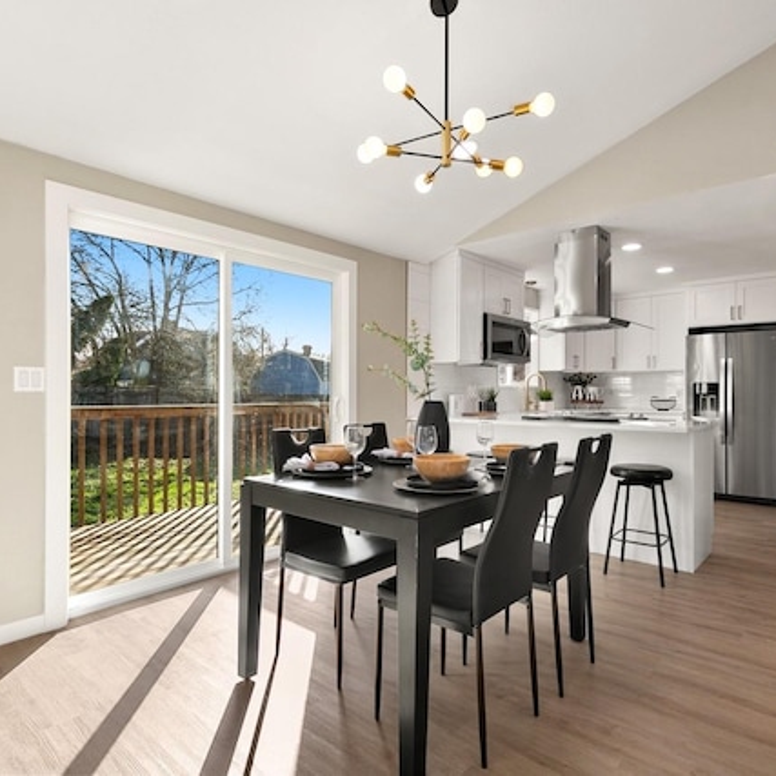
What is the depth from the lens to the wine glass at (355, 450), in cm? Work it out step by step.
Opposite edges: (360, 423), (353, 477)
True span across the line of sight ≈ 20.9 cm
Span in the image = sqrt((360 - 353)^2 + (477 - 423)^2) = 54 px
Focal length ≈ 560 px
Distance from the camera = focal length * true span / span in the image = 560 * 20.9 / 54 = 216.7 cm
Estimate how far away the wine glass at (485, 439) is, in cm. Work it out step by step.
Opposite edges: (488, 419), (485, 459)
True span across the line of sight ≈ 17.0 cm
Span in the image = sqrt((488 - 485)^2 + (459 - 419)^2) = 40 px
Distance from the camera = focal length * true span / span in the image = 560 * 17.0 / 40 = 238.0 cm
